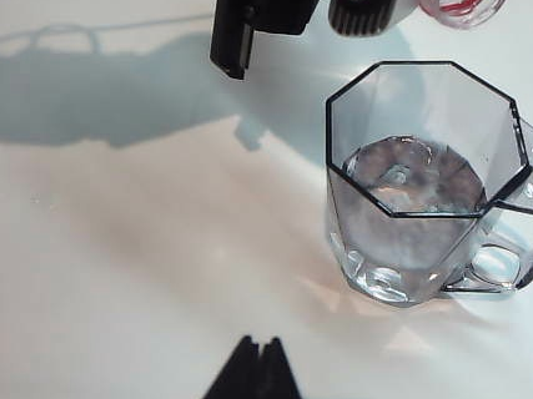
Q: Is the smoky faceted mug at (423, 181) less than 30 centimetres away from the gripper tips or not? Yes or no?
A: Yes.
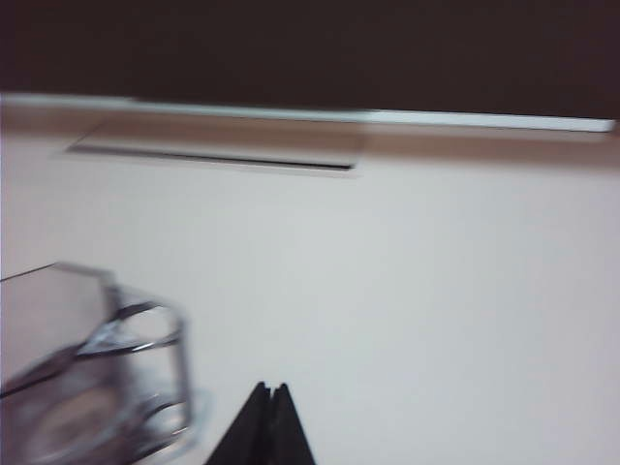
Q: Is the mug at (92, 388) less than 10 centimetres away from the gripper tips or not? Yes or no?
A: No.
